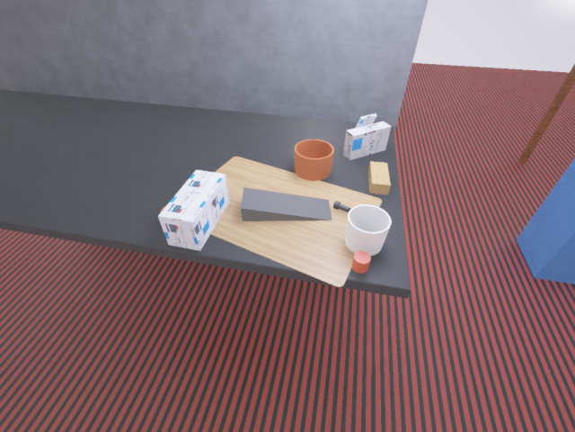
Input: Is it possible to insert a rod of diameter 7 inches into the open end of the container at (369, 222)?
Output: No
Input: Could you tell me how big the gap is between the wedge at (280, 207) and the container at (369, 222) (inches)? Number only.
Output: 2
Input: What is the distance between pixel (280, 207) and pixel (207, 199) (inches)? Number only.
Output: 6
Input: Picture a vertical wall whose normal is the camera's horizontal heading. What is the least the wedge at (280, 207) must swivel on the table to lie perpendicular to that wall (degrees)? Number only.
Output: 89
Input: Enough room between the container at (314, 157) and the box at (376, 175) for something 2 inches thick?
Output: Yes
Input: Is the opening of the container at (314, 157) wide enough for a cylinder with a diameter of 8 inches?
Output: No
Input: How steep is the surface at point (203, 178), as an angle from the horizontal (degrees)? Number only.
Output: 0
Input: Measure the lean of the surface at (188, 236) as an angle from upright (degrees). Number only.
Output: 0
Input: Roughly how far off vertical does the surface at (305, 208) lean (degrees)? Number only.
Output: 79
